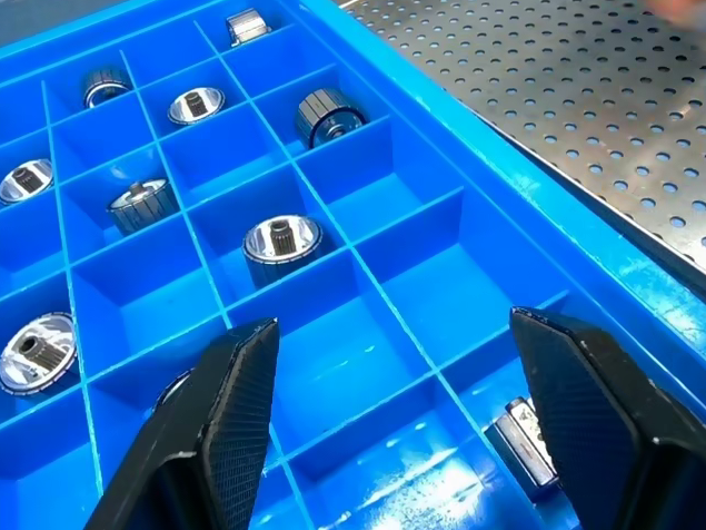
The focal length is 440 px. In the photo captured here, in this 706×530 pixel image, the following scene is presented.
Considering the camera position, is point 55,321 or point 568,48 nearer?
point 55,321

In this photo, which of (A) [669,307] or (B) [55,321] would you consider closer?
(A) [669,307]

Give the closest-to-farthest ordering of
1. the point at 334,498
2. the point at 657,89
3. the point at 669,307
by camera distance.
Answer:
1. the point at 669,307
2. the point at 334,498
3. the point at 657,89

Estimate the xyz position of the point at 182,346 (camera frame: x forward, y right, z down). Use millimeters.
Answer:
(156, -61, 29)

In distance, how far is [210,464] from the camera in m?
0.06

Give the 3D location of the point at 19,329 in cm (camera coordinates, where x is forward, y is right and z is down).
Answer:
(18.4, -14.1, 2.7)

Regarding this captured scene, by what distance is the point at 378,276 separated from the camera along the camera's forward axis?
0.18 metres

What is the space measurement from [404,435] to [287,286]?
6.7cm

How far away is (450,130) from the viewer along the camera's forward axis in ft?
0.53

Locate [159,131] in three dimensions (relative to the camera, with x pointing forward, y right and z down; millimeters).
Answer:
(239, -106, -73)

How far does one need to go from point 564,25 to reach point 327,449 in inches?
12.89

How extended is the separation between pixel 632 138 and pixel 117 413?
276 millimetres

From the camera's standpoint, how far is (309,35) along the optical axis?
0.25m

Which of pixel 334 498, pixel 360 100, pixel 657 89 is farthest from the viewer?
pixel 657 89

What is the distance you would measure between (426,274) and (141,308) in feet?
0.43

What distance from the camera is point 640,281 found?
4.59 inches

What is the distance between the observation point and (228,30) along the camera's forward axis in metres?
0.29

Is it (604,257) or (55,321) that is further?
(55,321)

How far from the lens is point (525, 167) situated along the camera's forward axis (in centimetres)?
14.6

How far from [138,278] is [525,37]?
0.964 feet

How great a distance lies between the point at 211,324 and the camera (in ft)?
0.51

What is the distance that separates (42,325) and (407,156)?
0.17 metres

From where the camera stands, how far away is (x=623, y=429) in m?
0.07
